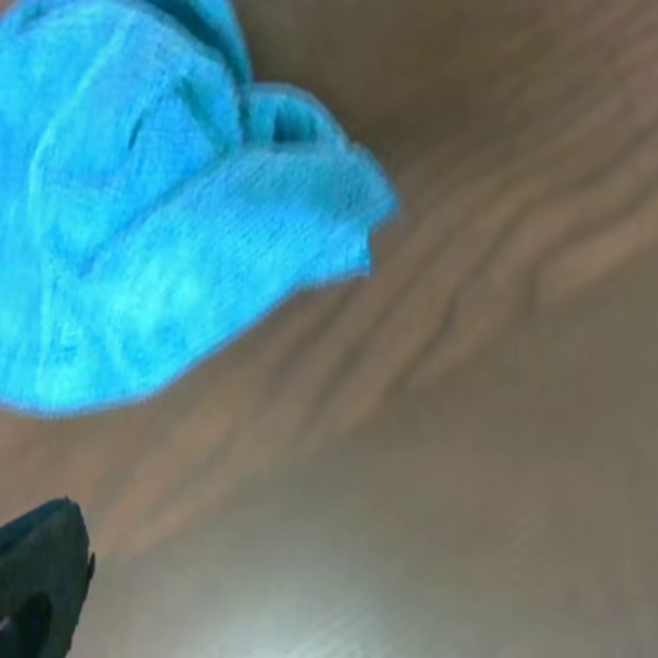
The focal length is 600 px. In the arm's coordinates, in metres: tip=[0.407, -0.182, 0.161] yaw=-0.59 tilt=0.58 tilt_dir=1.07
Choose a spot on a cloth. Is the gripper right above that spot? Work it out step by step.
Cloth: pixel (132, 191)
Spot straight below the gripper: (388, 460)
Offset right in the image ≈ -0.105 m
Offset up in the image ≈ 0.112 m
Image right, in the arm's axes = (cos(yaw), sin(yaw)) = (cos(-0.59), sin(-0.59)) = (0.831, -0.556)
Image up, in the arm's axes = (-sin(yaw), cos(yaw)) = (0.556, 0.831)
Move = offset right · image right + offset up · image up = -0.105 · (0.831, -0.556) + 0.112 · (0.556, 0.831) = (-0.025, 0.151) m
Target = tip + move = (0.407, -0.182) + (-0.025, 0.151) = (0.382, -0.031) m
Distance to move = √((-0.025)² + 0.151²) = 0.153 m
Lined up (within 0.02 m)? 0.153 ≥ 0.02, so no
